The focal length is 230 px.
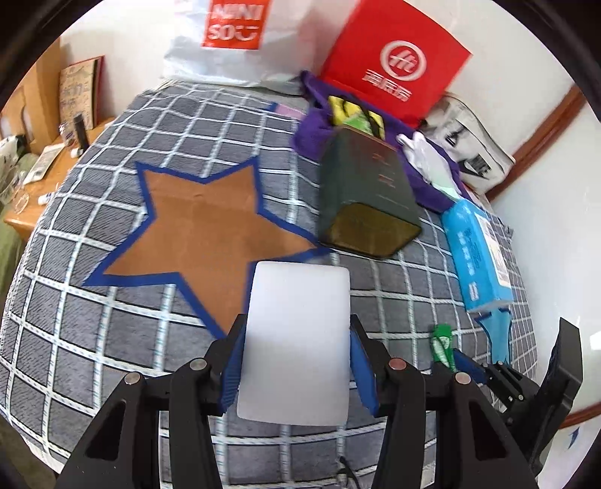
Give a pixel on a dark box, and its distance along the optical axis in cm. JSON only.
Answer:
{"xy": [364, 196], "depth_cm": 15.9}

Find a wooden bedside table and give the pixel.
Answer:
(41, 187)

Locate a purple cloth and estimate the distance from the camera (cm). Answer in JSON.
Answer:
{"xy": [319, 127], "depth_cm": 22.2}

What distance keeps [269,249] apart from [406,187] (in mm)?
137

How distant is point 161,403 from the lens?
0.202 feet

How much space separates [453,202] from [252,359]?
0.348m

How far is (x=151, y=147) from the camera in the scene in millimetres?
182

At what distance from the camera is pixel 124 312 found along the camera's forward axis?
0.120m

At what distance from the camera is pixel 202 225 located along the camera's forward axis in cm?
16.9

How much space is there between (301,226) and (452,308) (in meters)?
0.210

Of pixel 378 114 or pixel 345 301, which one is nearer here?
pixel 345 301

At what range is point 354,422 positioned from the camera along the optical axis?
0.141 meters

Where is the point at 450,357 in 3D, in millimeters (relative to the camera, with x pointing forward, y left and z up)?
(188, -162, -101)

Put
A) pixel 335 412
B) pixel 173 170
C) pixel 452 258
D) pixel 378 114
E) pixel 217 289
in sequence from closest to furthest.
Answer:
pixel 335 412 → pixel 217 289 → pixel 173 170 → pixel 452 258 → pixel 378 114

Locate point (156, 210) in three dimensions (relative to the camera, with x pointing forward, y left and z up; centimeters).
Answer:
(15.9, 11.3, 4.1)

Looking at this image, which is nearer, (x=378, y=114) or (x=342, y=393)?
(x=342, y=393)

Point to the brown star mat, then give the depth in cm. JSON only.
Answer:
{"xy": [206, 225], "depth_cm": 17.0}

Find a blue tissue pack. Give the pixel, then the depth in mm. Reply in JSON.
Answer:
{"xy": [479, 252], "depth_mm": 234}

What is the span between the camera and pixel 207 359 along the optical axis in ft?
0.260

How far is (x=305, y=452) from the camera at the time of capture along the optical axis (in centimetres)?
12.1

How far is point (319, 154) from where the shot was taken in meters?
0.242

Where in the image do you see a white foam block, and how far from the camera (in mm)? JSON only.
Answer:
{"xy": [296, 338], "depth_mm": 103}

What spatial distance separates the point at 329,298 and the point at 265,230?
0.097 metres
